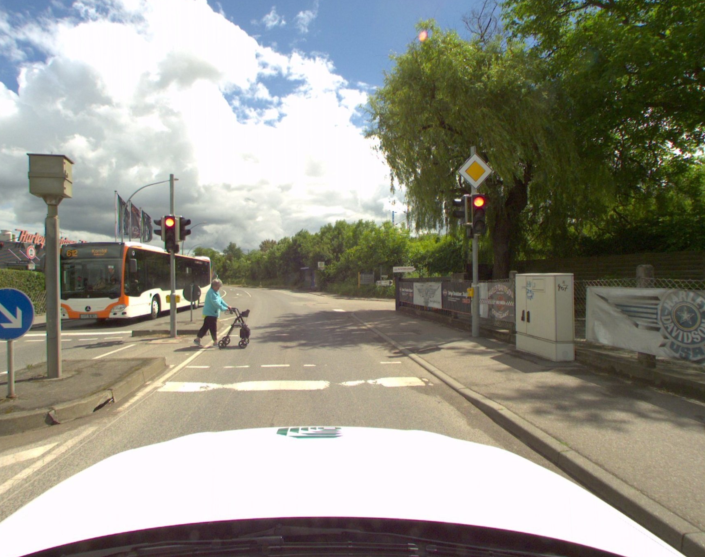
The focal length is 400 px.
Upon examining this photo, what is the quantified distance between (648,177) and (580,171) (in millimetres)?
8394

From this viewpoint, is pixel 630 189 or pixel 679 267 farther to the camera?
pixel 630 189

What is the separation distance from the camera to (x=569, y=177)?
16.5 metres

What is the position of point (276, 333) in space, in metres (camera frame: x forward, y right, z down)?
(10.75, -2.16, 1.49)

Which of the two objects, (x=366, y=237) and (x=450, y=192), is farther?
(x=366, y=237)

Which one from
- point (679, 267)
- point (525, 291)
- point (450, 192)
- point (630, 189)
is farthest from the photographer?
point (630, 189)

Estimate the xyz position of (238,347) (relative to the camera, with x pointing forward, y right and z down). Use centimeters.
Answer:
(865, -262, 152)

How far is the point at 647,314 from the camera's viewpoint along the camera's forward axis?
5.46 metres

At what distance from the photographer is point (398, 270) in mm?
34194

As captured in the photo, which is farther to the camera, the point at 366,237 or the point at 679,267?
the point at 366,237

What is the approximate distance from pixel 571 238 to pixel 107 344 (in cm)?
1960

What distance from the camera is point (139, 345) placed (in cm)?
871

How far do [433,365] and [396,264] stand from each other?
3030 centimetres

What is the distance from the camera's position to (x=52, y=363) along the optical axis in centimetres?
600

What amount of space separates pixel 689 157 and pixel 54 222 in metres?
22.9

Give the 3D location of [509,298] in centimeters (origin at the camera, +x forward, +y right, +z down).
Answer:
(859, 313, 40)

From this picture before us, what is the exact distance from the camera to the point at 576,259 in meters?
19.1

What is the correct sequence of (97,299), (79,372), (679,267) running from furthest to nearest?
(679,267)
(97,299)
(79,372)

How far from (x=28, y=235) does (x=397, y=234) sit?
95.8 ft

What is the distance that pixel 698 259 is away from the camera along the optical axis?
15.1m

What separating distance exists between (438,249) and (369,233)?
656cm

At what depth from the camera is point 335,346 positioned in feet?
29.1

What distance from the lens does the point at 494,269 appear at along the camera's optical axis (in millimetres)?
21436
